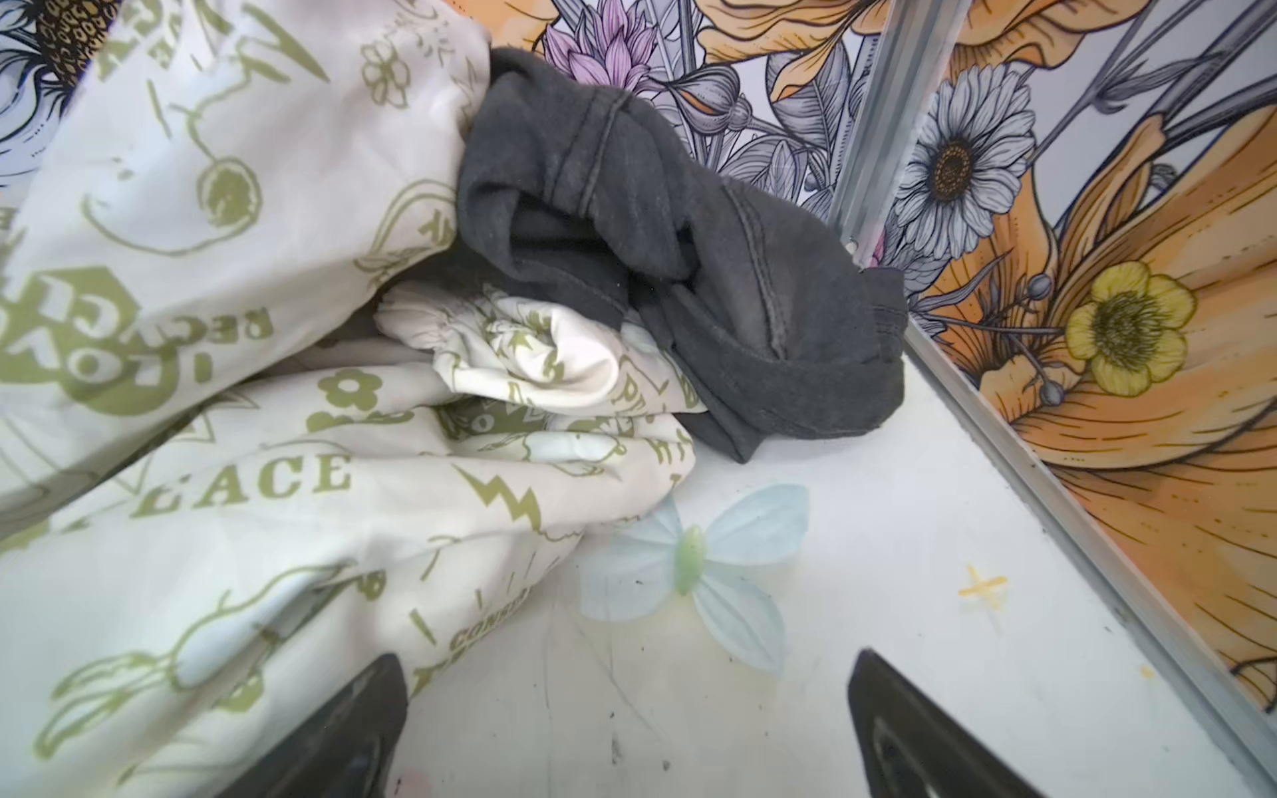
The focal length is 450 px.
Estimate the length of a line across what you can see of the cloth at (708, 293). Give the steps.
Real size ≈ 19.6 cm
Opposite edges: (472, 132), (887, 416)
Size in the image = √((887 − 472)² + (416 − 132)²) = 503 px
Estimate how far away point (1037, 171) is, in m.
0.279
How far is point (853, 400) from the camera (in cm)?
19.2
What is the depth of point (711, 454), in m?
0.234
